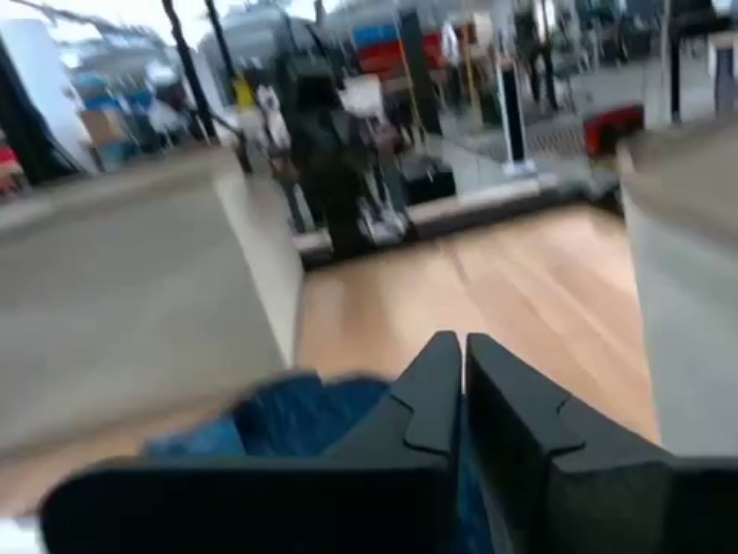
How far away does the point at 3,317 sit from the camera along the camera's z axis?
1.414 feet

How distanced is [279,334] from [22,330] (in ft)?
0.680

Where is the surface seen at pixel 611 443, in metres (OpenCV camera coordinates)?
(0.030, 0.020, 0.059)

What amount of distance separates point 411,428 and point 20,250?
0.444 metres

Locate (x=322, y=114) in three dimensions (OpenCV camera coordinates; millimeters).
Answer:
(-49, -175, 546)

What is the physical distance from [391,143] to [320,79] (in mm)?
105

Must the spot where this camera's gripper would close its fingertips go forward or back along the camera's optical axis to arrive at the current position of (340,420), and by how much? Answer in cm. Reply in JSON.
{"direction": "forward", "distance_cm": 23.3}

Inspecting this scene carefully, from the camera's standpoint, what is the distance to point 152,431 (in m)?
0.469

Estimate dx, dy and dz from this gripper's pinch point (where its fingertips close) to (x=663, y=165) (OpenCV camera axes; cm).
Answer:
(8.9, -6.0, 6.8)

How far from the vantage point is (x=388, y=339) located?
0.518 meters

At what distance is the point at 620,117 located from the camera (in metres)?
4.253

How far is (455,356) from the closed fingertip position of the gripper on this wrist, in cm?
1.7

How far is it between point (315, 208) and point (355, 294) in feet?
0.514

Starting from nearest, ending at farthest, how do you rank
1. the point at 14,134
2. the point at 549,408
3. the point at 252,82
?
1. the point at 549,408
2. the point at 252,82
3. the point at 14,134

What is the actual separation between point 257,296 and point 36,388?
0.208 m

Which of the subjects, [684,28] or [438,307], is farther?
[684,28]

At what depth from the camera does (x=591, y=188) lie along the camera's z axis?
728 millimetres

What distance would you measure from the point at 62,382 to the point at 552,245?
55.3 centimetres

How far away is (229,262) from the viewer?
435 mm

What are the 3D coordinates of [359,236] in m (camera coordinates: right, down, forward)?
(-0.013, -0.061, 0.752)

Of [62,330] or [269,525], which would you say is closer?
[269,525]

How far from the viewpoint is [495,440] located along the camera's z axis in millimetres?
81

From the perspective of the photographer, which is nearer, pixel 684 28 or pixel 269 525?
pixel 269 525

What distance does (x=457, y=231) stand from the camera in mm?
762

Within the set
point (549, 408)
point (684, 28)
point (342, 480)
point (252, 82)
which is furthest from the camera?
point (684, 28)

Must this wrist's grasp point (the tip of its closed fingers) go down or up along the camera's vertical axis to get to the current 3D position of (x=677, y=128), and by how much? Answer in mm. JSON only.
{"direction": "up", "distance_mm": 75}

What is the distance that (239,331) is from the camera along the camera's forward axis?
0.462 meters
